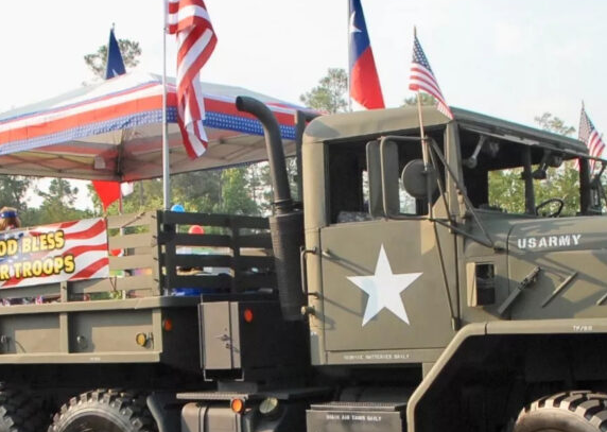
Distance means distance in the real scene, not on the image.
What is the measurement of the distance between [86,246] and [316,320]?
198cm

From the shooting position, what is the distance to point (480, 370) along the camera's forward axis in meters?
6.21

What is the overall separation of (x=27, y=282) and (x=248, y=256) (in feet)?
5.73

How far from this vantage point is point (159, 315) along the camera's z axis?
282 inches

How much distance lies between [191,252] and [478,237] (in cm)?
286

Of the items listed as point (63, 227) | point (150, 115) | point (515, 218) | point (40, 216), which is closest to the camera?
point (515, 218)

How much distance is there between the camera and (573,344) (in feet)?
19.1

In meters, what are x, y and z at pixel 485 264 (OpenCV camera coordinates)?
(1.03, 0.27, 6.03)

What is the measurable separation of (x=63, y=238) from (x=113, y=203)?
19.8ft

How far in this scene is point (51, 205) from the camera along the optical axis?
49.0m

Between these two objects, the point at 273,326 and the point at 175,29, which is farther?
the point at 175,29

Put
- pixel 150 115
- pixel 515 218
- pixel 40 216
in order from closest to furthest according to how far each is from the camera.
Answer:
pixel 515 218
pixel 150 115
pixel 40 216

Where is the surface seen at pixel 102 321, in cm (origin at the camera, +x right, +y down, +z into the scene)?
(-140, 73, 761)

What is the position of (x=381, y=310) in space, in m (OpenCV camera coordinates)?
(0.46, 0.56, 6.39)

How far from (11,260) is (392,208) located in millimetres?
3471

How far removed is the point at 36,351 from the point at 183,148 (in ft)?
12.1

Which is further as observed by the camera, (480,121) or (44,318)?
(44,318)

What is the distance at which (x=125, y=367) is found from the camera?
312 inches

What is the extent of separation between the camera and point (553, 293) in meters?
5.81

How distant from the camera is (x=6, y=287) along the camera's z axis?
8330mm

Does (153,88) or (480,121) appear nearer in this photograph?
(480,121)

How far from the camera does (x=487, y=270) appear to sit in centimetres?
602

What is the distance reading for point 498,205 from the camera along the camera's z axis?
6.58 meters
